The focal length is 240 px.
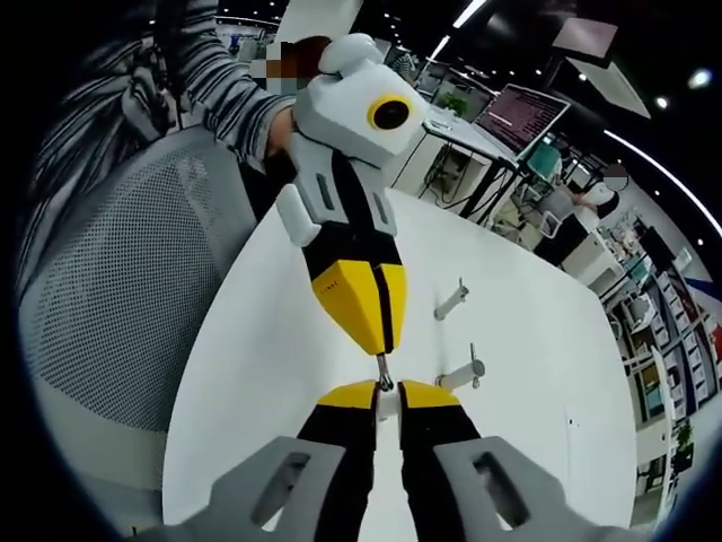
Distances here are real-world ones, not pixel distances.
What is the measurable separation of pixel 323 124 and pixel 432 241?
34.5cm

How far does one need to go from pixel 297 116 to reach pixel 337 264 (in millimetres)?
102

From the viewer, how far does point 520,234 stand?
240.7 centimetres

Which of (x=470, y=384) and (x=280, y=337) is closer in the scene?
(x=280, y=337)

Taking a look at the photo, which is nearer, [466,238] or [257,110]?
[257,110]

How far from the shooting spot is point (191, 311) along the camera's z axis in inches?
8.59

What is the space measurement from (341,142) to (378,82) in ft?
0.15

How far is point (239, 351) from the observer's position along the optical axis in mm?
204

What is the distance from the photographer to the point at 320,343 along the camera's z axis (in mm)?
243

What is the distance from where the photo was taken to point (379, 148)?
147 mm

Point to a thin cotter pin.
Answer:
(384, 369)

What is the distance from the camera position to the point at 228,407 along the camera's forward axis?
166 millimetres

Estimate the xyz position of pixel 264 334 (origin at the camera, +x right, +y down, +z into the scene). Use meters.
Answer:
(-0.115, 0.061, 0.225)

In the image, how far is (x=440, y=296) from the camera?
0.35 meters

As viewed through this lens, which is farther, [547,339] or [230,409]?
[547,339]

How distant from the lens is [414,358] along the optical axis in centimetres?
27.0

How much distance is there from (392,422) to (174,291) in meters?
0.27

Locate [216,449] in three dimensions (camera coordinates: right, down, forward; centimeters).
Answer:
(-14.3, 15.5, 13.4)
